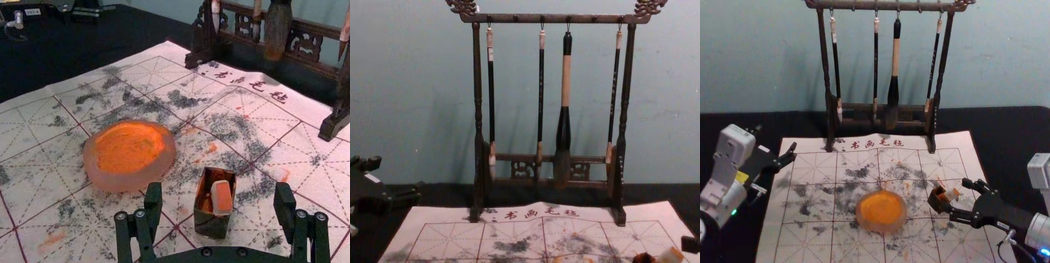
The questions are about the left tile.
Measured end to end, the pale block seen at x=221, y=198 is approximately 23 millimetres.
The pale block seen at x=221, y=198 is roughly 13 millimetres across.
